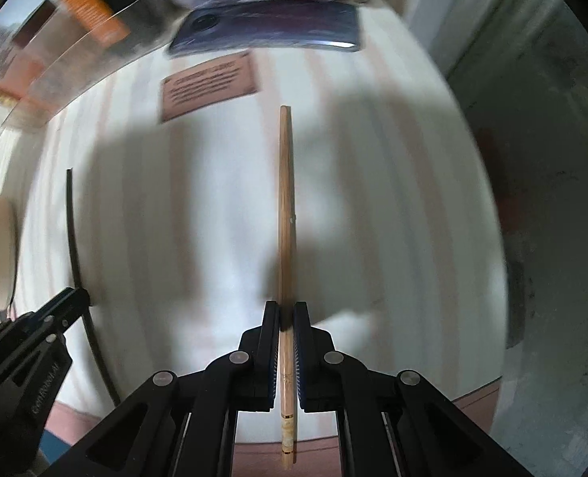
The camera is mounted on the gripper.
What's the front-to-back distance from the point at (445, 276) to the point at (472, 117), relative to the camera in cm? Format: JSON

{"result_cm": 6.9}

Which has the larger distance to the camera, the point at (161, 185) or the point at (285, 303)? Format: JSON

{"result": "point at (161, 185)"}

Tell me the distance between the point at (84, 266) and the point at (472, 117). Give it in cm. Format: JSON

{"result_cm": 42.5}

